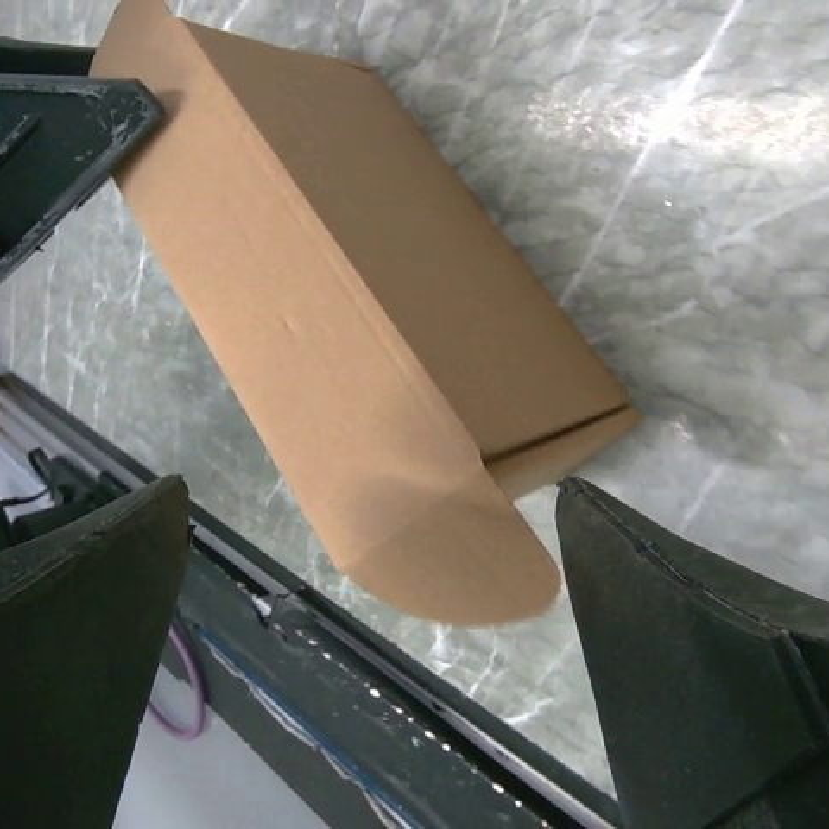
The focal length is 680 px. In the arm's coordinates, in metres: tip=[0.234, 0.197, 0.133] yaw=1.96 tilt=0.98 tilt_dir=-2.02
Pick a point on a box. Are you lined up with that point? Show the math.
Box: pixel (415, 384)
Going straight down, the gripper lands at: (457, 468)
Offset right in the picture ≈ -0.014 m
Offset up in the picture ≈ 0.020 m
Picture right, in the arm's axes = (cos(yaw), sin(yaw)) = (cos(1.96), sin(1.96)) = (-0.379, 0.925)
Picture up, in the arm's axes = (-sin(yaw), cos(yaw)) = (-0.925, -0.379)
Move = offset right * picture right + offset up * picture up = -0.014 * (-0.379, 0.925) + 0.020 * (-0.925, -0.379) = (-0.013, -0.021) m
Target = tip + move = (0.234, 0.197) + (-0.013, -0.021) = (0.221, 0.176) m
Length of the move = sqrt((-0.013)^2 + (-0.021)^2) = 0.025 m
Lined up (within 0.02 m)? 0.025 >= 0.02, so no
